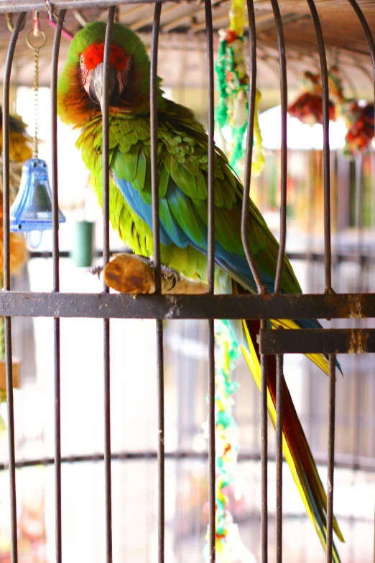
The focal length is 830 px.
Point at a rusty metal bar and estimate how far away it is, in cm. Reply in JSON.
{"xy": [209, 289], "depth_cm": 82.4}
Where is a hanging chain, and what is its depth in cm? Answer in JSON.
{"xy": [36, 75], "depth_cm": 93.8}
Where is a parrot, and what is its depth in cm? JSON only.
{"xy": [182, 207], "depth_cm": 93.5}
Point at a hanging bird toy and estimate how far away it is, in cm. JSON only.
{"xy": [34, 169], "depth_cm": 101.5}
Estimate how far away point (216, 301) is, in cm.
81.6
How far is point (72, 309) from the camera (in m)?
0.82
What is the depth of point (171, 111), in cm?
100.7
